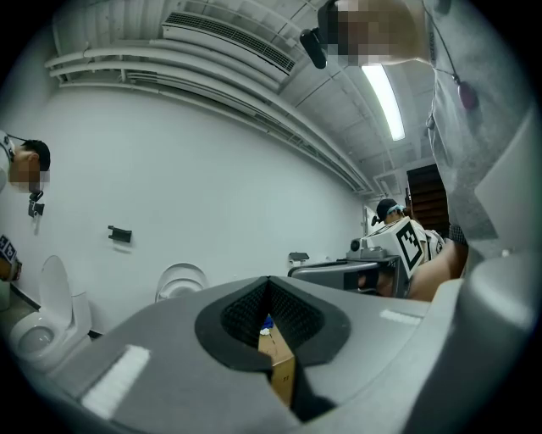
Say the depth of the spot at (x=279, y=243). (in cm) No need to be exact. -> Around 137 centimeters
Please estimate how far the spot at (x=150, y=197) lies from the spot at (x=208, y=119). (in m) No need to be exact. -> Around 0.97 meters
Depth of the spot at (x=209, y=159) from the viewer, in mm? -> Around 1076 millimeters
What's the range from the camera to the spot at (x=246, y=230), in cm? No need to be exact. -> Around 119 centimeters
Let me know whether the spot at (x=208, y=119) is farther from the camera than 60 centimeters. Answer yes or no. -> Yes
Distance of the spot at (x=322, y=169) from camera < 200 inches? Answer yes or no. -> Yes
